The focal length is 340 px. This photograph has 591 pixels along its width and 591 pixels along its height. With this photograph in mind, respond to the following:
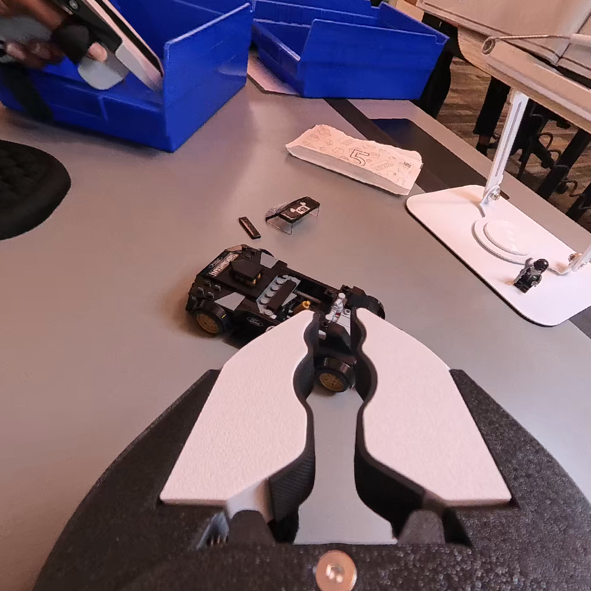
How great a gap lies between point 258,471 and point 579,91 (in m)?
0.344

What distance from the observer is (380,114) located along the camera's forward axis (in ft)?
2.041

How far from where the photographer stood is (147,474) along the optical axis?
0.068 meters

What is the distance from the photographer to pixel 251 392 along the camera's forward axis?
0.087 m

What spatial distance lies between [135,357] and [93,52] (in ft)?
0.959

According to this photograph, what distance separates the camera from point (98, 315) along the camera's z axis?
0.851ft

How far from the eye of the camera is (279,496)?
66 mm

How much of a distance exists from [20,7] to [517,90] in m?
0.423

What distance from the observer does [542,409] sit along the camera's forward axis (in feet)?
0.778

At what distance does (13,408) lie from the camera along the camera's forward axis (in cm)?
20.7

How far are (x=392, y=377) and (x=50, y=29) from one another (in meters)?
0.423

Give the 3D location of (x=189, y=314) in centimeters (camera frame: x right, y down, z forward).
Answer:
(-7.7, 1.7, 26.8)

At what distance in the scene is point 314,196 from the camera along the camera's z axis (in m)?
0.407

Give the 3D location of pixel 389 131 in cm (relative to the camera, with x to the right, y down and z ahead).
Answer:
(15.9, -26.3, 57.9)

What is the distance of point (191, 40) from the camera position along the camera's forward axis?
393mm

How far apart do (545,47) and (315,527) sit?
1.271ft

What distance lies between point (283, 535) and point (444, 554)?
0.155 metres

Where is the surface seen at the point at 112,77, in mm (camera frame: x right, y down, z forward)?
(-170, -204, 381)
